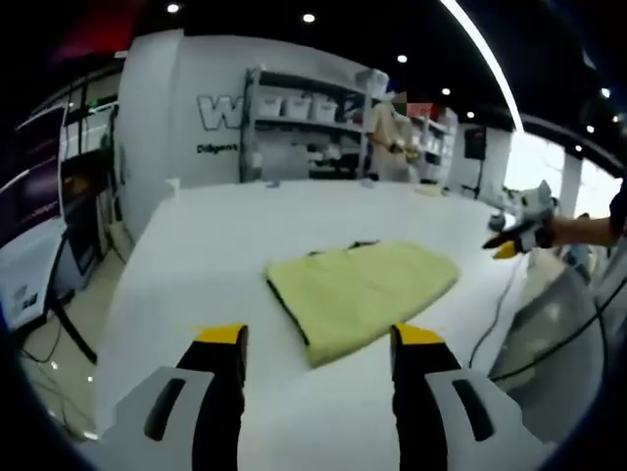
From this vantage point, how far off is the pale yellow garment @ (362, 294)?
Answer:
about 33.3 cm
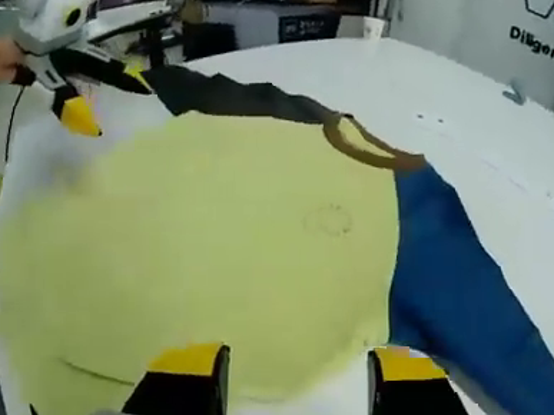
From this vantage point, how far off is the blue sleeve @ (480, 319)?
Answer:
about 17.3 cm
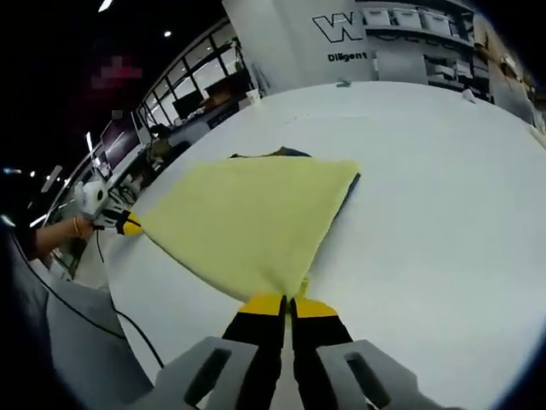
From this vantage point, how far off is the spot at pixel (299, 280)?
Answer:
about 13.9 cm
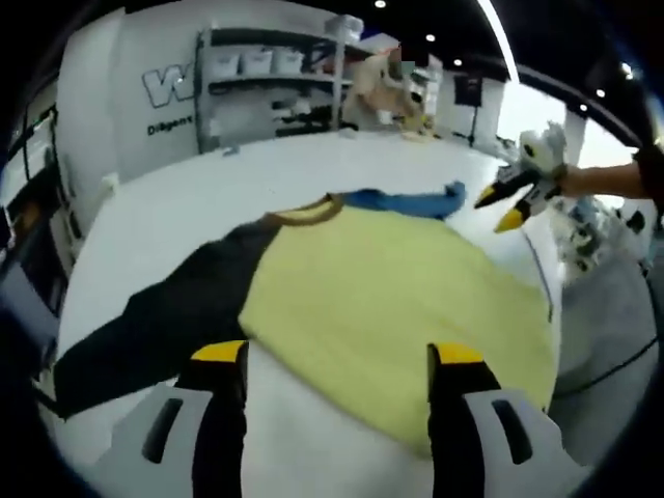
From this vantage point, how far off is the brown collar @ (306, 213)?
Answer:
about 35.8 cm
